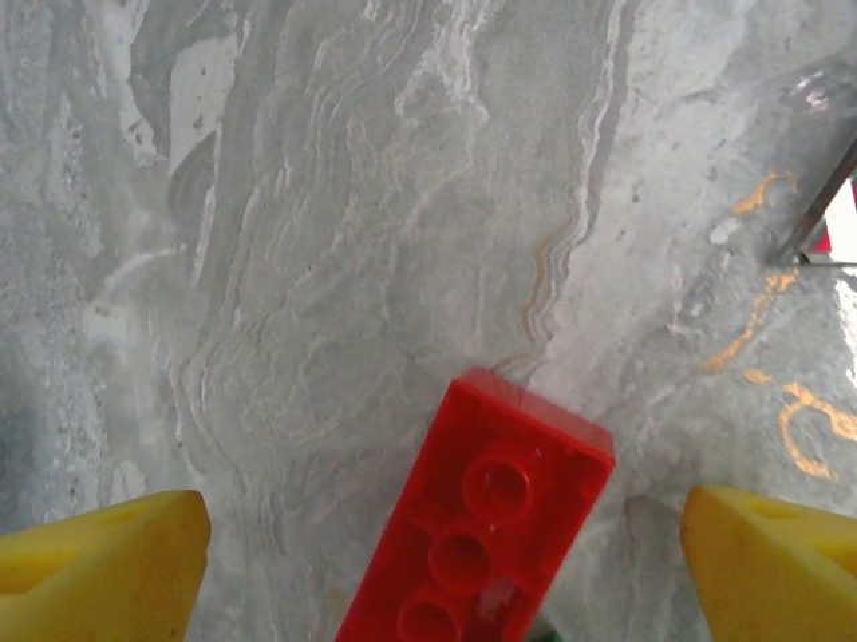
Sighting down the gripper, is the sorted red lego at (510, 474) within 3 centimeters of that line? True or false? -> True
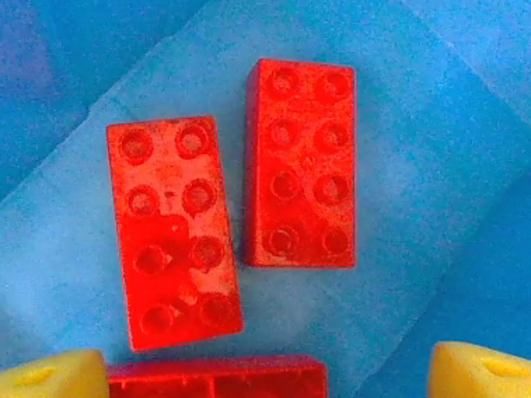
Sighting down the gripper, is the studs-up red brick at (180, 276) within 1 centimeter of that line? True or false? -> False
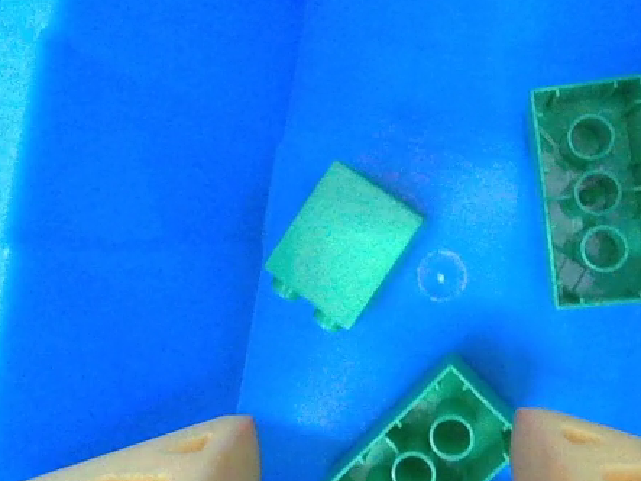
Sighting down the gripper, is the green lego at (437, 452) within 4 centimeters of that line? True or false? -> False
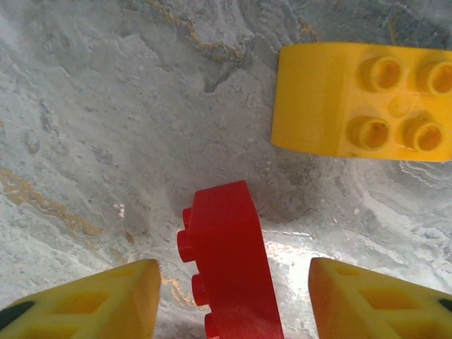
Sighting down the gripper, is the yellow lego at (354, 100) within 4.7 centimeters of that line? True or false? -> False
